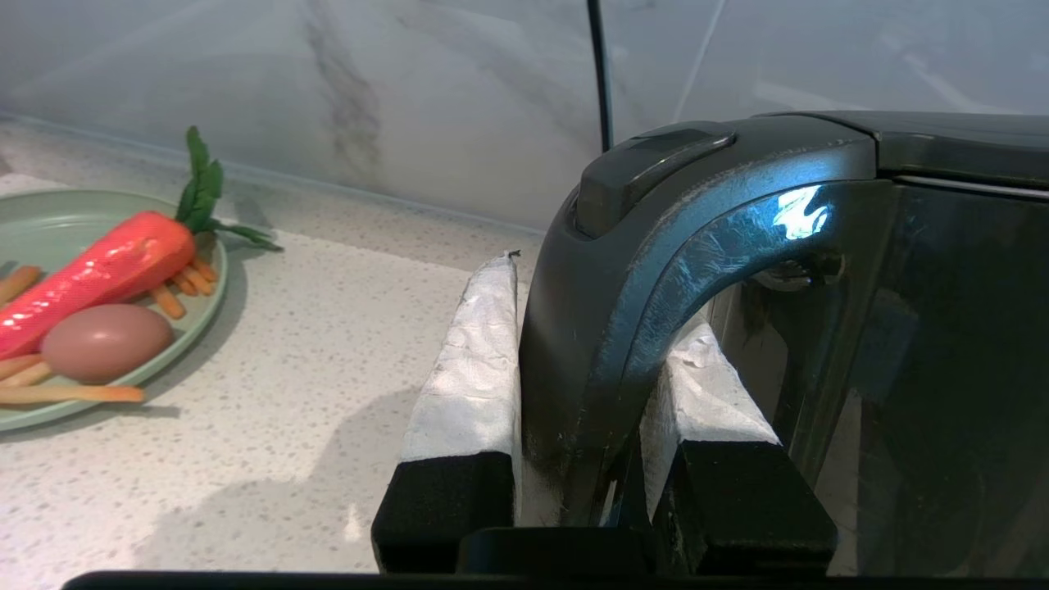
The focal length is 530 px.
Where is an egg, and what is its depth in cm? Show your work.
Position in the image: (111, 337)
Opposite edges: (90, 308), (123, 375)
Apparent span = sqrt((123 - 90)^2 + (375 - 308)^2) = 75 px
Physical span: about 4.2 cm
Depth = focal length * physical span / apparent span = 530 * 4.2 / 75 = 29.7 cm
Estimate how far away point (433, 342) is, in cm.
38.8
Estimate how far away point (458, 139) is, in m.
0.384
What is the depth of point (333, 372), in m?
0.352
